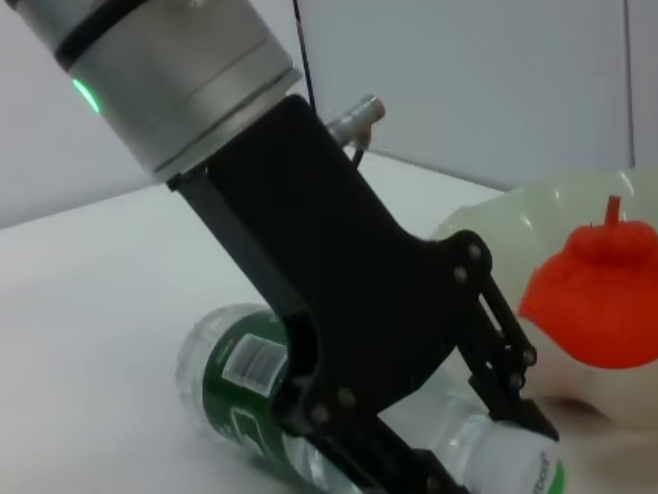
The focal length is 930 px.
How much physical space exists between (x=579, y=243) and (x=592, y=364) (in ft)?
0.176

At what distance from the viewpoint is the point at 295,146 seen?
10.18 inches

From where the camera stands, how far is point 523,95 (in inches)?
25.09

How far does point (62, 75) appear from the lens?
2.639 feet

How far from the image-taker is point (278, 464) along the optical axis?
0.378 m

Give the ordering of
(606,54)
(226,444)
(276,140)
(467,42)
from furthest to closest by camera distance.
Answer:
(467,42), (606,54), (226,444), (276,140)

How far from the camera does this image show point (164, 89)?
251 mm

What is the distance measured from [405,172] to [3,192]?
34.6 centimetres

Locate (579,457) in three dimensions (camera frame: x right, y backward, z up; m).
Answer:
(0.100, -0.374, -0.084)

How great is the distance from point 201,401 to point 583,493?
16.1 cm

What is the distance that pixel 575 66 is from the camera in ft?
1.918

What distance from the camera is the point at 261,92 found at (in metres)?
0.257

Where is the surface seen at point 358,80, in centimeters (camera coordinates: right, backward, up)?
(2.6, -82.7, 14.9)

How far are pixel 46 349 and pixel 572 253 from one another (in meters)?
0.315

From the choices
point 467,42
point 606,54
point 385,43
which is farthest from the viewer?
point 385,43

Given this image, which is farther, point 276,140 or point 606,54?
point 606,54

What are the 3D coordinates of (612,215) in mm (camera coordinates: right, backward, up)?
(124, -403, 14)

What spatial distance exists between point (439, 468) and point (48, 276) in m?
0.444

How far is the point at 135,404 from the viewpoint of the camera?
47.4 cm

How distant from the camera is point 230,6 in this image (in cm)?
25.7

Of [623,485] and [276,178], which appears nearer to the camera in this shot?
[276,178]

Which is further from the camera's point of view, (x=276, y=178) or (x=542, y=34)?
(x=542, y=34)

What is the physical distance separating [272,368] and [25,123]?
1.691ft
